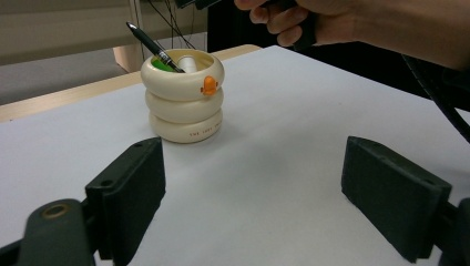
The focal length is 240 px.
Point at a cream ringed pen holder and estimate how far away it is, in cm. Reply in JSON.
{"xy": [183, 94], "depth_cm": 27.1}
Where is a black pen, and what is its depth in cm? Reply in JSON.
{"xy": [157, 50], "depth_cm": 30.0}
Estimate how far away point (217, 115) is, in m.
0.327
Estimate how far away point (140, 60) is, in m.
1.738
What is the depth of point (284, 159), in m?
0.315
